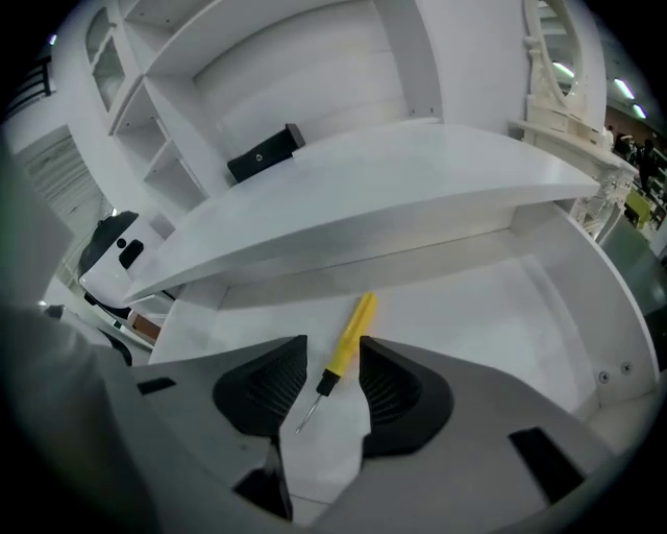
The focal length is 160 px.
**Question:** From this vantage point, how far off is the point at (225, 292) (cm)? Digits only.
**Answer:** 27.9

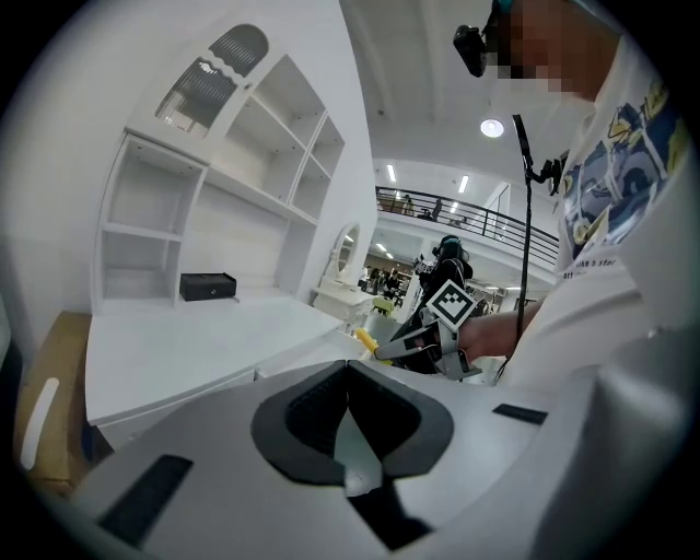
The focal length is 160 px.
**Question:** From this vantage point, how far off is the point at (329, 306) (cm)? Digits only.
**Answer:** 157.5

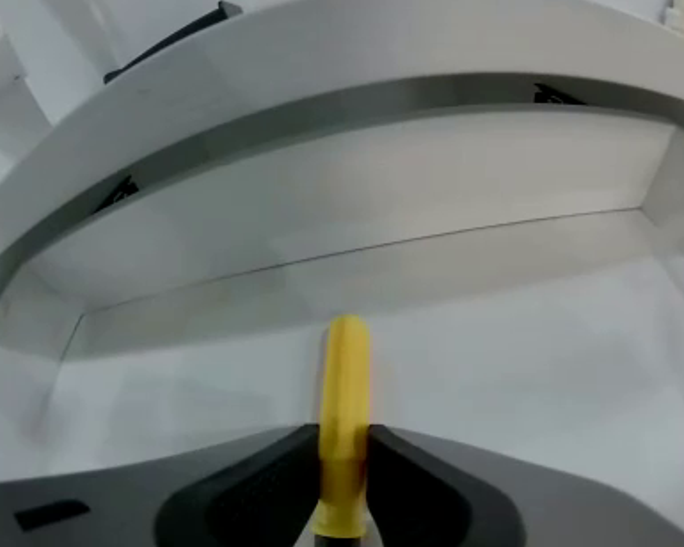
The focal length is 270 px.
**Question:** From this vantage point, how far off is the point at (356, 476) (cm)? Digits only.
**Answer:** 9.1

